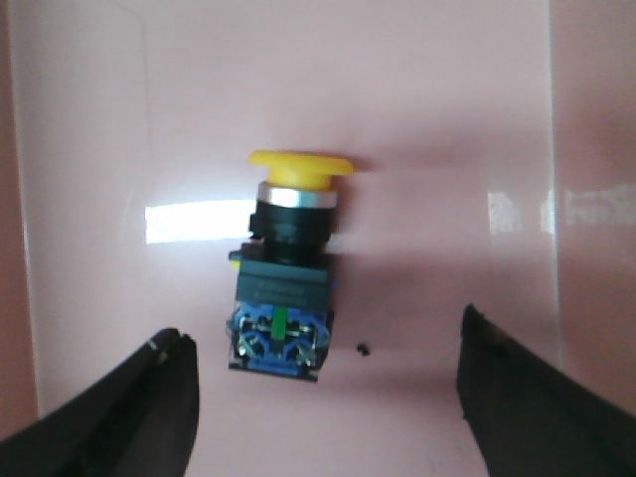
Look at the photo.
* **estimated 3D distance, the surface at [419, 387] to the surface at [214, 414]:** 8.7 centimetres.
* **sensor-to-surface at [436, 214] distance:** 19.8 centimetres.
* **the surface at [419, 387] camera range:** 20.1 centimetres.
